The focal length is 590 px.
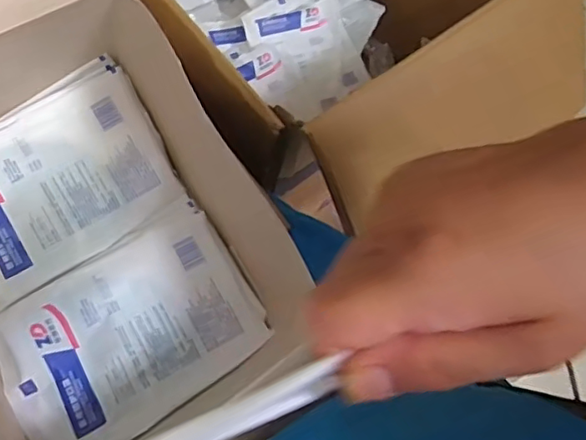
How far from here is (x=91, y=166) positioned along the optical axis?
18.39 inches

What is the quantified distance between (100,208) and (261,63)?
0.383 metres

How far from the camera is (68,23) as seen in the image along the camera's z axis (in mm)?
388

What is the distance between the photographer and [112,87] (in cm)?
47.1

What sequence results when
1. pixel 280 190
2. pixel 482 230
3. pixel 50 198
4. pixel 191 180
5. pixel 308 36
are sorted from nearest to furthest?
pixel 482 230 < pixel 50 198 < pixel 191 180 < pixel 280 190 < pixel 308 36

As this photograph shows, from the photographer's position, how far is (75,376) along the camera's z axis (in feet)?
1.386

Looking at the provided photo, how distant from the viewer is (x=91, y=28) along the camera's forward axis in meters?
0.413

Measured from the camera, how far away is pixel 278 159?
2.119 ft

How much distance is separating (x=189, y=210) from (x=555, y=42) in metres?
0.571

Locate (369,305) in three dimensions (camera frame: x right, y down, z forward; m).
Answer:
(0.022, 0.025, 0.191)

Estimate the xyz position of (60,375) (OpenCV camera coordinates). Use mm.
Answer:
(-169, 111, 418)

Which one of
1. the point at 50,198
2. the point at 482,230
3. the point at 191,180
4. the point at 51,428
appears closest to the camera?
the point at 482,230

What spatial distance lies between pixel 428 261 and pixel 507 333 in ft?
0.105

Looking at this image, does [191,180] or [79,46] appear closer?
[79,46]

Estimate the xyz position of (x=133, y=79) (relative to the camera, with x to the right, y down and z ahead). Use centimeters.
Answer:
(-13.7, -12.0, 47.9)

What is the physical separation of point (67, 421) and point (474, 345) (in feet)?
1.062

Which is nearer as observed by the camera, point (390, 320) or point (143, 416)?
point (390, 320)

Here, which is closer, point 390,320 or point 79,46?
point 390,320

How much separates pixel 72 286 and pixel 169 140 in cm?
14.4

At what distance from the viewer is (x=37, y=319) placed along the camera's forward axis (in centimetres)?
42.4

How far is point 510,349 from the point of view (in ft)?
0.623

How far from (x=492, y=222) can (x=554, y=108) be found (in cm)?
74.7

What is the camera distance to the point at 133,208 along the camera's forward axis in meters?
0.477
